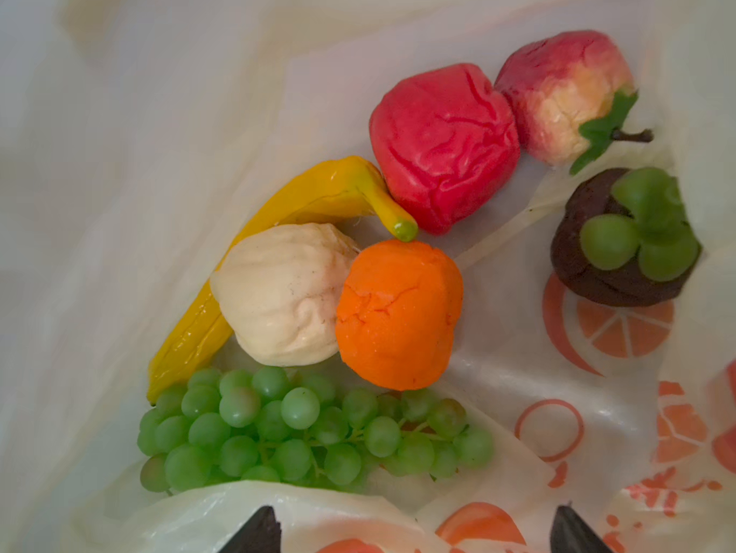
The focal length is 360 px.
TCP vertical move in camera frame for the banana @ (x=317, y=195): up
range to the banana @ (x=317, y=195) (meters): 0.20
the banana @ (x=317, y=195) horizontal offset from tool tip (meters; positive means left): +0.06
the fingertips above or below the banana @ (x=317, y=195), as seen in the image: below
